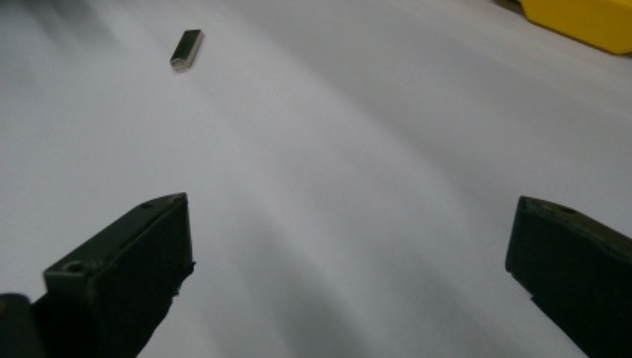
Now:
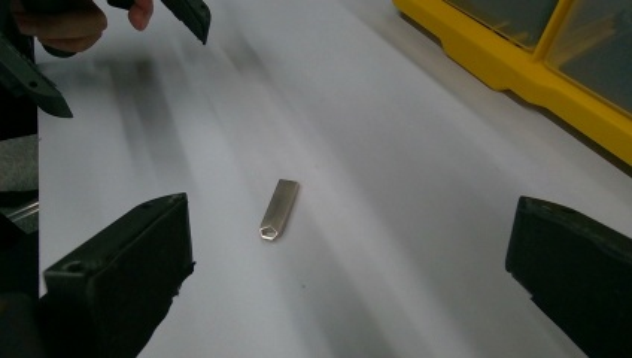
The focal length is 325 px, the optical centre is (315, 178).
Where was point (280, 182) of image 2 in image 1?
[186, 32]
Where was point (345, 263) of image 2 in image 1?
[244, 72]
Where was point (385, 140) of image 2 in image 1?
out of view
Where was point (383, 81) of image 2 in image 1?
out of view
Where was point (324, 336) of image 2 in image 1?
[230, 116]
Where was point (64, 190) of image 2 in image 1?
out of view
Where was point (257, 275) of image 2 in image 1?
[170, 94]
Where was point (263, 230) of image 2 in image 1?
[172, 63]
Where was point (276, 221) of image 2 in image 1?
[183, 56]
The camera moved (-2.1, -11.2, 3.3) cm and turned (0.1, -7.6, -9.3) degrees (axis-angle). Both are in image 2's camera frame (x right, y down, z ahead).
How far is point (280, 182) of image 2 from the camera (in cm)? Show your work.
Match in image 1: (186, 32)
Lens distortion: small
With the camera's turn undone = (186, 32) rotated by (-0.1, 7.6, 9.3) degrees = (257, 23)
Shift in y = 23 - 182 = -159 px
Pixels from centre = 23 - 178 = -155 px
Depth = (focal length * move down - pixels from centre * move ahead) / shift = (325 * (-11.2) - (-155) * 3.3) / (-159) = (-3640 - (-511.5)) / (-159) = -3128.5 / (-159) = 19.7 cm
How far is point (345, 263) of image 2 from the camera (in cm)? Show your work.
Match in image 1: (244, 72)
Lens distortion: small
With the camera's turn undone = (244, 72) rotated by (-0.1, 7.6, 9.3) degrees = (306, 68)
Shift in y = 68 - 263 = -195 px
Pixels from centre = 68 - 178 = -110 px
Depth = (focal length * move down - pixels from centre * move ahead) / shift = (325 * (-11.2) - (-110) * 3.3) / (-195) = (-3640 - (-363)) / (-195) = -3277 / (-195) = 16.8 cm
